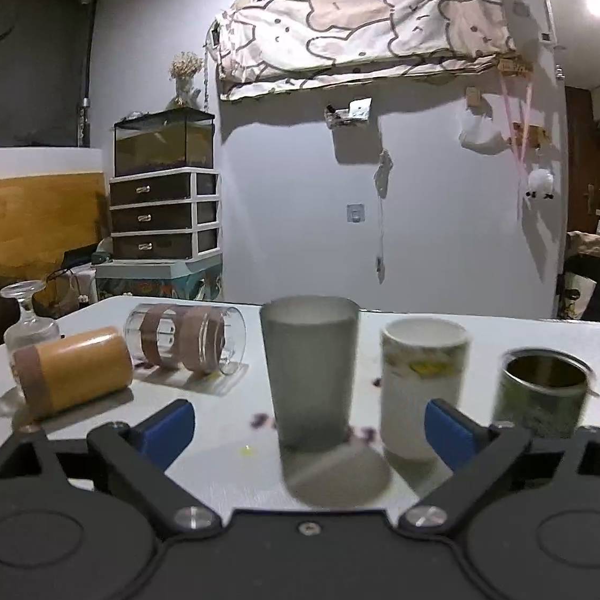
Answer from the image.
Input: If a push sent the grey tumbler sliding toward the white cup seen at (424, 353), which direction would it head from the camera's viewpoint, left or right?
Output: right
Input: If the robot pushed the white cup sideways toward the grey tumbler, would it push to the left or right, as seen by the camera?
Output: left
